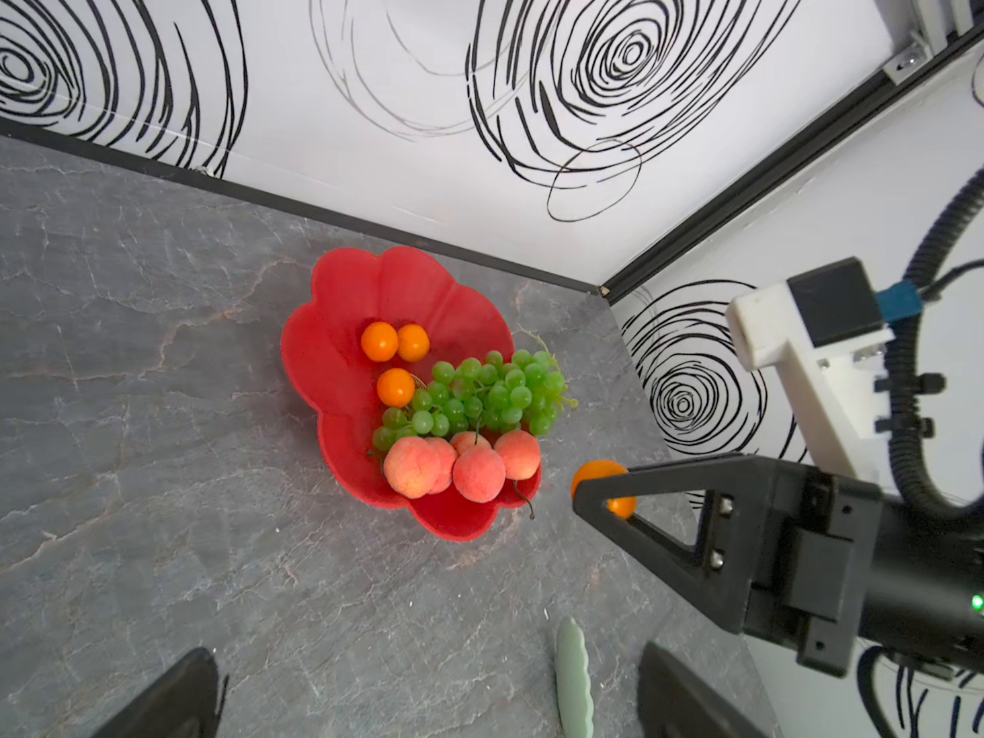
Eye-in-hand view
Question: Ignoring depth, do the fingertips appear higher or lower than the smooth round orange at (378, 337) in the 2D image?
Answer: The fingertips are lower in the 2D image.

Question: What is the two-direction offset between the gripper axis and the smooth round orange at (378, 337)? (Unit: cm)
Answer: Aligning the claw with the smooth round orange at (378, 337) in the end effector's frame takes 4.1 centimeters left and 3.6 centimeters down.

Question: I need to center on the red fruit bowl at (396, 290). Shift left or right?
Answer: Left for the red fruit bowl at (396, 290).

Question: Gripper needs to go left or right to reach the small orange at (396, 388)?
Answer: From what I can see, left.

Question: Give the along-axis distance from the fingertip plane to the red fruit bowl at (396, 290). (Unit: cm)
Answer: I'd say 36.8 centimeters.

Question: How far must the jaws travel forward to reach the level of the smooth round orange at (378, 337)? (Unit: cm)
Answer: 31.6 centimeters or so.

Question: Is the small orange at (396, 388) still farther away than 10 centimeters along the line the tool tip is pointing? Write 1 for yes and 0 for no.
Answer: 1

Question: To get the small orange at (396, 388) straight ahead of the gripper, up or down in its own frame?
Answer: In the tool frame, the vertical direction toward the small orange at (396, 388) is down.

